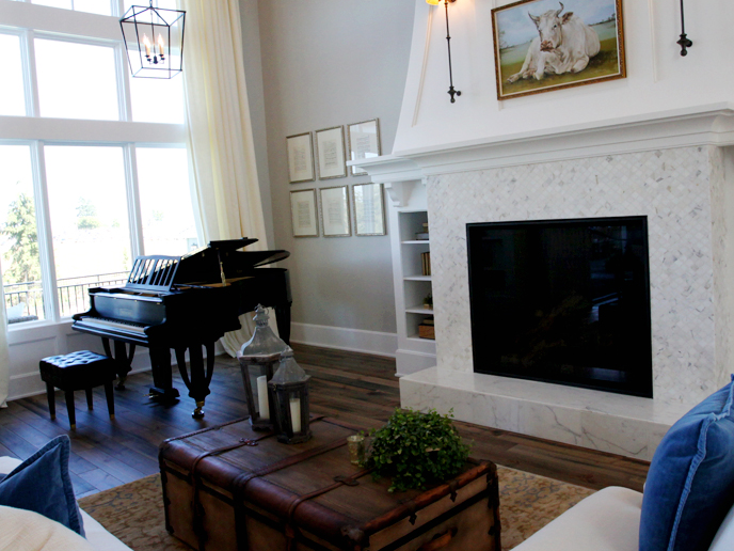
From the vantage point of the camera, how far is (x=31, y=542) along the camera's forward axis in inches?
42.2

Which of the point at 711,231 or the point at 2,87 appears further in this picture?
the point at 2,87

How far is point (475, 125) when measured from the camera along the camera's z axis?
459 centimetres

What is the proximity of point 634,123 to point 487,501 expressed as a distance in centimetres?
231

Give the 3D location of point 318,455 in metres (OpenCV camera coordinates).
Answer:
(-0.18, 0.69, 2.54)

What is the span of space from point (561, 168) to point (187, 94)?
13.3 ft

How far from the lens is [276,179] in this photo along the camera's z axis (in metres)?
7.20

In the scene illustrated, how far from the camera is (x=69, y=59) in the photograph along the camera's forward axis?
19.6 ft

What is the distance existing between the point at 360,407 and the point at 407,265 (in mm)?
1403

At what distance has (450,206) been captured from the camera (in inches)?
183

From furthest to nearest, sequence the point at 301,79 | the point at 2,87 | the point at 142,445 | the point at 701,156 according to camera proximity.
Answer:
the point at 301,79 > the point at 2,87 > the point at 142,445 > the point at 701,156

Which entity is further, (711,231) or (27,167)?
(27,167)

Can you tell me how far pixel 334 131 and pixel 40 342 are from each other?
330cm

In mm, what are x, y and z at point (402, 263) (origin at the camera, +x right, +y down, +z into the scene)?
(312, -110, 5511)

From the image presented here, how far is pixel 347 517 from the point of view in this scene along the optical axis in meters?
2.02

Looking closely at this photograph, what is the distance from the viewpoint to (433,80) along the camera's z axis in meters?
4.87

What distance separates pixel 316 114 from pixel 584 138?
3466 millimetres

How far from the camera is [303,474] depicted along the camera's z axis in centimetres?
237

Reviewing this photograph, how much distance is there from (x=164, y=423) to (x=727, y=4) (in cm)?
441

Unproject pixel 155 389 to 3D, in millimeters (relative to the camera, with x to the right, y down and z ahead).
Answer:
(-1728, 925, 5428)

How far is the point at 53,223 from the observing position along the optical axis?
592cm

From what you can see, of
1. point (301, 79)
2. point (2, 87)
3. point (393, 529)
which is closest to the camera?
point (393, 529)
